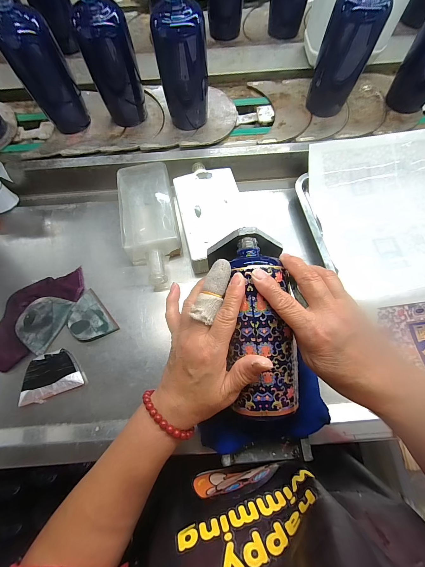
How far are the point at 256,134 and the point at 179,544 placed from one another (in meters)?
0.607

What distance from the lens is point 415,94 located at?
49.1cm

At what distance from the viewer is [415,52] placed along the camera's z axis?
450 mm

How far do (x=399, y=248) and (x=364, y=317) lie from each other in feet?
0.893

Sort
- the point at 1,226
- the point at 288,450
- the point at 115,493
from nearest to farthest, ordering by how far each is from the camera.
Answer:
1. the point at 115,493
2. the point at 288,450
3. the point at 1,226

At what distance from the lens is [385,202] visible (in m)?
0.449

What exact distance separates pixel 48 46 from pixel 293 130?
442mm

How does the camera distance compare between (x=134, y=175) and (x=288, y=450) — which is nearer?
(x=288, y=450)

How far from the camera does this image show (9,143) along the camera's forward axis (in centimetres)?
51.1

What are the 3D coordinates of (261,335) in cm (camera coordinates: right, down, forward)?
(4.8, 5.1, 24.5)

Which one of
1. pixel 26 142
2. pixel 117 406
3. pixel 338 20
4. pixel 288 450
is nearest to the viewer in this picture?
pixel 288 450

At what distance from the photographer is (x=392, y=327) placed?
36.3 cm

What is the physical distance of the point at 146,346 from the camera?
0.373m

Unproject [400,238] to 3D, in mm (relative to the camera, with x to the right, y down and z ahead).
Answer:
(316, -76, 421)

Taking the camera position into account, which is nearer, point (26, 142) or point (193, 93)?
point (193, 93)

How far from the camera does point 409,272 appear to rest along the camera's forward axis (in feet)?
1.270

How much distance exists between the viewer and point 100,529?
0.232 meters

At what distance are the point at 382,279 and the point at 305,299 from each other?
0.724 ft

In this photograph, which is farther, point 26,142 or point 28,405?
point 26,142

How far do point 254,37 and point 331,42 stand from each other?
0.297 m

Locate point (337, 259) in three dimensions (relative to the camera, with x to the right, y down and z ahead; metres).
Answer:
(0.205, -0.040, 0.412)

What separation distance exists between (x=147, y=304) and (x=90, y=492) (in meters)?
0.229

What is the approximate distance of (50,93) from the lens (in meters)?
0.446
